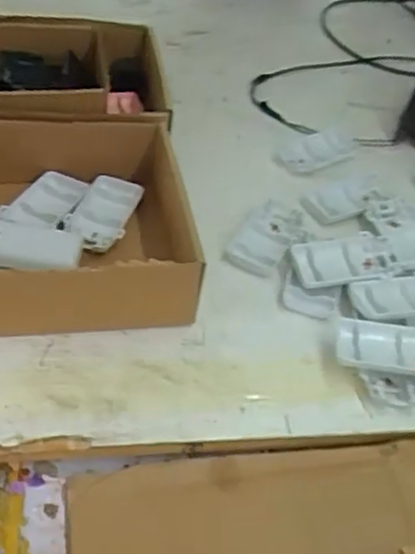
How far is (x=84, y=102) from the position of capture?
2.021ft

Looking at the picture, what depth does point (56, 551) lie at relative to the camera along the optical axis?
42.8 centimetres

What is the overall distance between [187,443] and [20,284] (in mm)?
161

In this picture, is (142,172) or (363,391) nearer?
(363,391)

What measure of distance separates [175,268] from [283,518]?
0.188 metres

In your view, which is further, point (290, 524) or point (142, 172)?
point (142, 172)

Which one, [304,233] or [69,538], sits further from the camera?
[304,233]

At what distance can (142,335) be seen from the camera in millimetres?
533

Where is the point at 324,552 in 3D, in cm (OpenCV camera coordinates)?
(7.7, 18.1, 44.1)

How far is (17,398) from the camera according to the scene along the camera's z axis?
46.9cm

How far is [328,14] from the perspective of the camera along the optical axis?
39.38 inches

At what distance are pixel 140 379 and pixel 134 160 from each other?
0.744 ft

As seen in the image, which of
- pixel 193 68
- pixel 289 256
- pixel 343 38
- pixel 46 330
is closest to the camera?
pixel 46 330

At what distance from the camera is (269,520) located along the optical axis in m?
0.455

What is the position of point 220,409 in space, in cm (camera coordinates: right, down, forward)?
(0.9, 9.7, 49.1)

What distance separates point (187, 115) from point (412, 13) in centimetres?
43.1

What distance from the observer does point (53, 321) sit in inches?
19.87

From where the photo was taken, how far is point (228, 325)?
0.554 metres

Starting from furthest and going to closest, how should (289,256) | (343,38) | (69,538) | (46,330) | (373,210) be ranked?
(343,38) > (373,210) > (289,256) > (46,330) > (69,538)

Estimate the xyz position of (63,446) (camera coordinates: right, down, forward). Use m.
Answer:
(-0.098, 0.116, 0.456)

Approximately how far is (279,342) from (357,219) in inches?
7.09

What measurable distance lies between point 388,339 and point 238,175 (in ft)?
0.794

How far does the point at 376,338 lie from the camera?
21.11 inches
